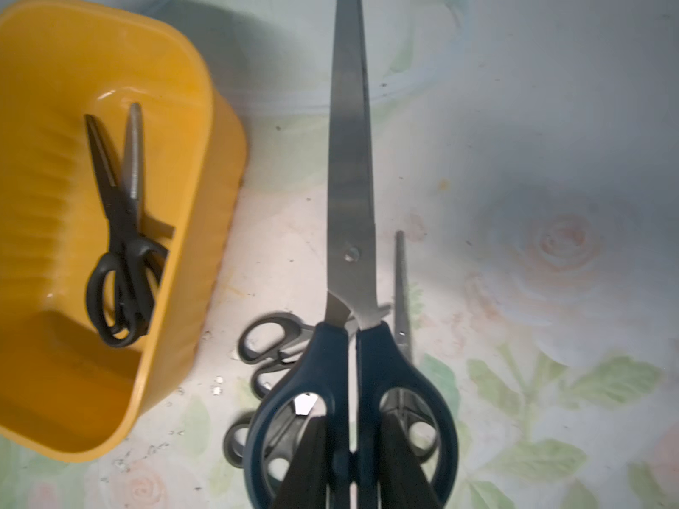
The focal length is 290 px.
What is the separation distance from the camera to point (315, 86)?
0.728 feet

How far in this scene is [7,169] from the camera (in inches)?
8.36

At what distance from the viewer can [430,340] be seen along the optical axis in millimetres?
204

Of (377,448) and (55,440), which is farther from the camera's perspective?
(55,440)

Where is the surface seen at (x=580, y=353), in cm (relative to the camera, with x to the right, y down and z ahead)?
(16.5, 6.3, 18.9)

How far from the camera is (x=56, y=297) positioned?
0.249m

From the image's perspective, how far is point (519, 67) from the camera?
0.201 meters

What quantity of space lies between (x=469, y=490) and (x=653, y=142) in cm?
25.5

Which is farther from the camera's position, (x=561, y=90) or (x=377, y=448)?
(x=561, y=90)

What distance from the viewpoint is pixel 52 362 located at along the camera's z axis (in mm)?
233

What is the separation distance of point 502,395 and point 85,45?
1.184 ft

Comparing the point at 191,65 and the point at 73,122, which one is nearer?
the point at 191,65

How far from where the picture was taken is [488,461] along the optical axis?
0.196 metres

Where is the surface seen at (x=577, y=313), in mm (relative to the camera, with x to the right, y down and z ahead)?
(163, 38, 190)

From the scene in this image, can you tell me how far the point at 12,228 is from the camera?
0.221 m

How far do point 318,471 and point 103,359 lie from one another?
26.4 cm

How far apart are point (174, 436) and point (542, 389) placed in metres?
0.284

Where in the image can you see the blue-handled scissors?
(351, 211)
